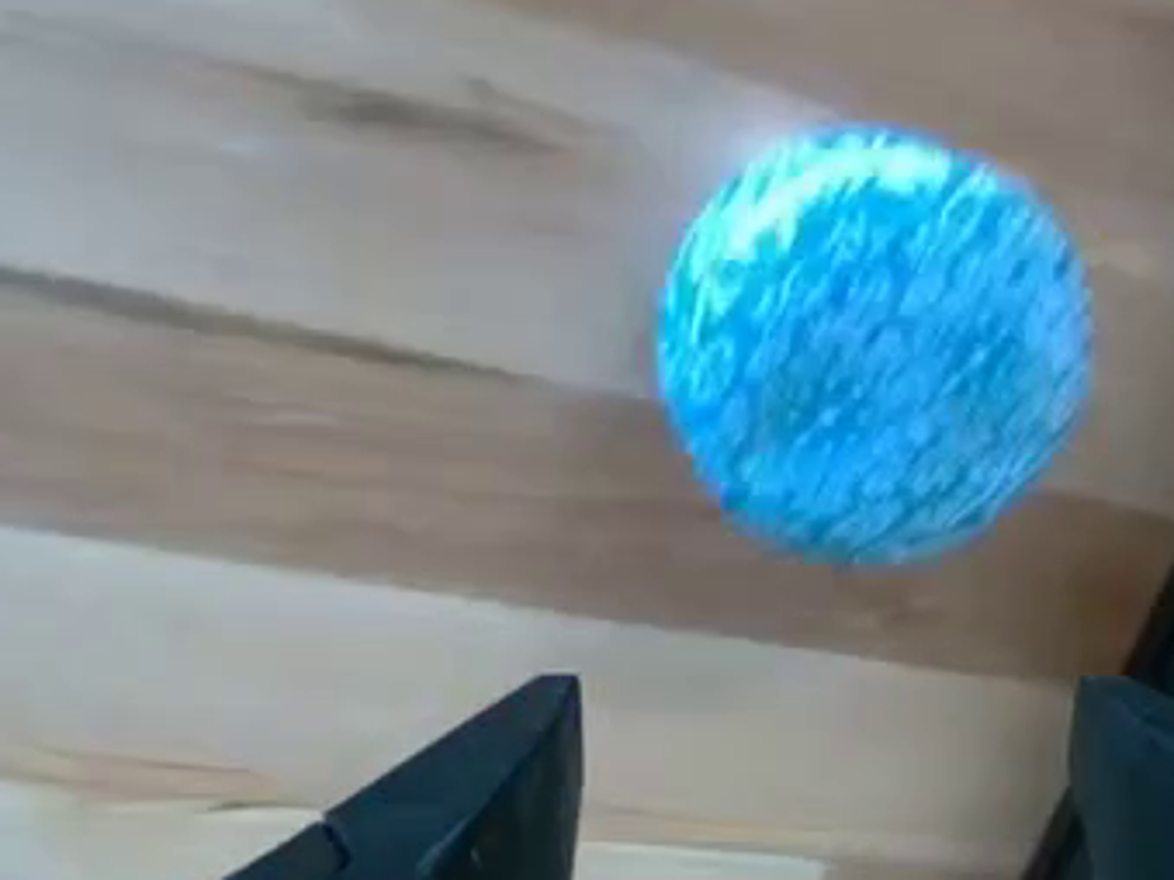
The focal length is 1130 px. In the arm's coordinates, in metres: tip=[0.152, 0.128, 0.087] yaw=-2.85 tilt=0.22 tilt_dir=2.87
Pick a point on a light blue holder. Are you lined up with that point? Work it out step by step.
Light blue holder: pixel (874, 341)
Where the gripper would land: (732, 464)
Offset right in the image ≈ 0.020 m
Offset up in the image ≈ 0.018 m
Image right, in the arm's axes = (cos(yaw), sin(yaw)) = (cos(-2.85), sin(-2.85)) = (-0.958, -0.287)
Image up, in the arm's axes = (-sin(yaw), cos(yaw)) = (0.287, -0.958)
Move = offset right × image right + offset up × image up = 0.020 × (-0.958, -0.287) + 0.018 × (0.287, -0.958) = (-0.014, -0.023) m
New position = tip + move = (0.152, 0.128) + (-0.014, -0.023) = (0.138, 0.105) m
Distance to move = √((-0.014)² + (-0.023)²) = 0.027 m
Lined up (within 0.02 m)? 0.027 ≥ 0.02, so no
